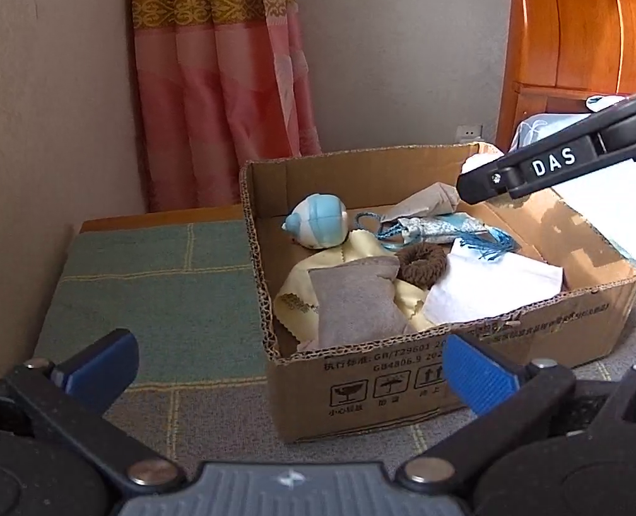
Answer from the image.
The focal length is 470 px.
1. Determine whether the cardboard box located at [412, 365] is positioned farther from the camera than the grey pouch located at [356, 304].
No.
2. Say the depth of the white cloth located at [486, 285].
34.2 cm.
3. In the actual world, the brown scrunchie located at [423, 263] is how far from the wooden headboard located at [606, 8]?
123.2 cm.
4. Using depth, how far is the cardboard box located at [412, 365] from the grey pouch located at [356, 304]?
7.6 cm.
5. How far back from the lens is the point at [548, 194]?
36.4 cm.
6. Could you estimate how far the pink curtain located at [221, 21] is from the camera?
70.9 cm.
7. Is it the brown scrunchie located at [423, 263] or the wooden headboard located at [606, 8] that's farther from the camera?
The wooden headboard.
8. Need the farther of the point at [588, 290] and the yellow cloth located at [296, 285] from the camera.
The yellow cloth located at [296, 285].
